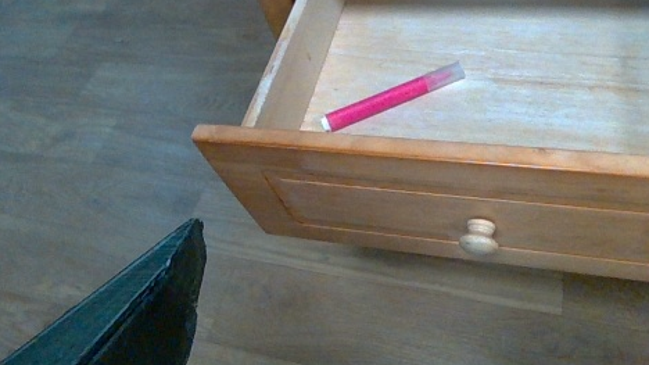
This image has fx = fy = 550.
### Measured only along the gripper's pointing direction, how far away from the fingertips is the pink marker? I need it in centimetres. Tell me briefly.
33.8 cm in the pointing direction.

### Please say distance from gripper finger tip until the open drawer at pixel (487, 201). I need it in centimetres. Tell me briefly.
The open drawer is 24.8 cm away.

